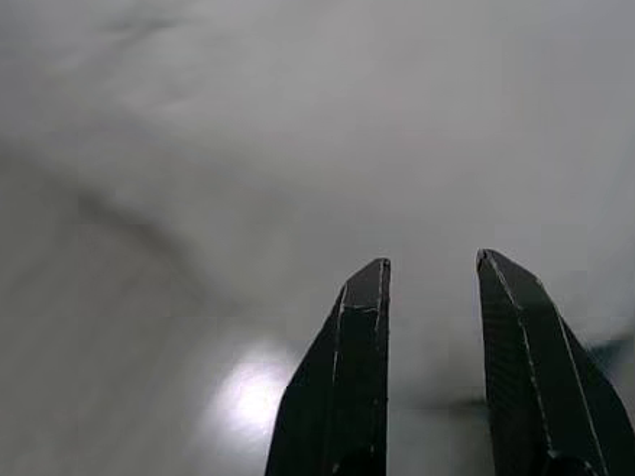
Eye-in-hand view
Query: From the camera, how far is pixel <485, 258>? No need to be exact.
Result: 105 millimetres.
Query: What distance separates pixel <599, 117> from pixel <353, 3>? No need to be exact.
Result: 111 millimetres.
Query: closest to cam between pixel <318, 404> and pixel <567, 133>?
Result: Pixel <318, 404>.
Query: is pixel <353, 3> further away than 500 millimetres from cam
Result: No.
